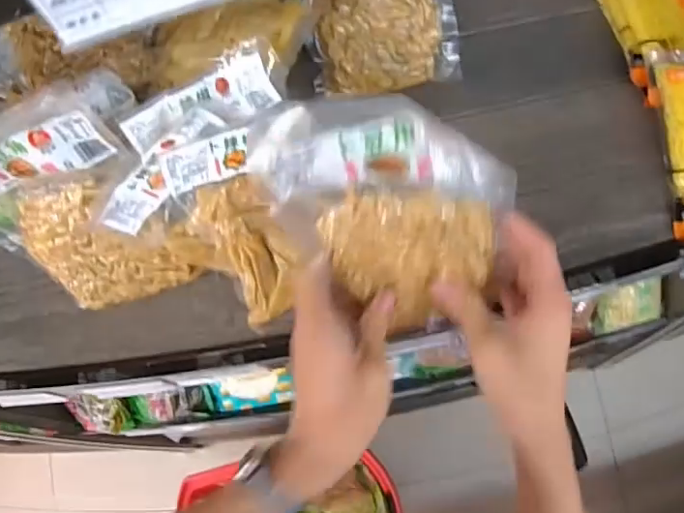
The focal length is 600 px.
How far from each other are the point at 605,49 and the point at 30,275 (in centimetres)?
68.9

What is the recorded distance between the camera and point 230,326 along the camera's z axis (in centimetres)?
54.8

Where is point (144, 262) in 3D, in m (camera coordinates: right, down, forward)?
(-0.180, 0.009, 0.524)

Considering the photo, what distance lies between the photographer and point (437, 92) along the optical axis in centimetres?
57.9

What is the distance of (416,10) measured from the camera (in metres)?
0.528

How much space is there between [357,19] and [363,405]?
35.6 centimetres

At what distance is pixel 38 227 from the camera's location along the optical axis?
484 millimetres

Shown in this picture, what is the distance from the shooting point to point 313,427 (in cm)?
37.4

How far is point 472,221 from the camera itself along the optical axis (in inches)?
15.08

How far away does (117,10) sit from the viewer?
11.2 centimetres

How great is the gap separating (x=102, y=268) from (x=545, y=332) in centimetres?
38.3

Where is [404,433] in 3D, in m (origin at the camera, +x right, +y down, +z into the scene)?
(0.161, 0.470, 1.515)

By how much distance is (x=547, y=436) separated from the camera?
0.369 metres

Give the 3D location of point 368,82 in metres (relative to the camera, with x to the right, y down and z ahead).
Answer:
(0.027, -0.172, 0.570)

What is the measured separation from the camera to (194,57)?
1.552ft
